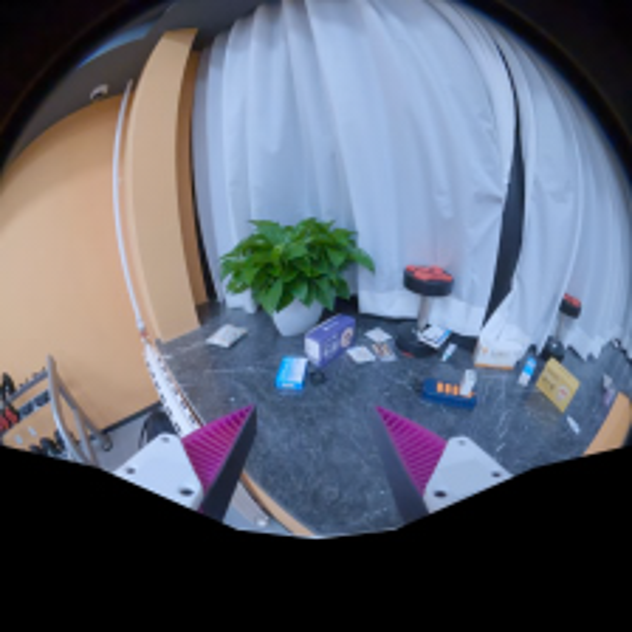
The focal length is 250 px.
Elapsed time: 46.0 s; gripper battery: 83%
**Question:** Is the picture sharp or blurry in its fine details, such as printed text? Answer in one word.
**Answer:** Blurry

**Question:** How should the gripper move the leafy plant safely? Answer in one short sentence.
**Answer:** Hold it gently by its pot and keep it upright, without squeezing the leaves.

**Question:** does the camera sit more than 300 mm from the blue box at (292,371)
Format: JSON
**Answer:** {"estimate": true}

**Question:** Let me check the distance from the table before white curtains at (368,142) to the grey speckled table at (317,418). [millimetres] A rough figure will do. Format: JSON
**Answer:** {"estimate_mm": 746}

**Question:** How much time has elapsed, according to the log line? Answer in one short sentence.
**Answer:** The elapsed time is 46.0 s.

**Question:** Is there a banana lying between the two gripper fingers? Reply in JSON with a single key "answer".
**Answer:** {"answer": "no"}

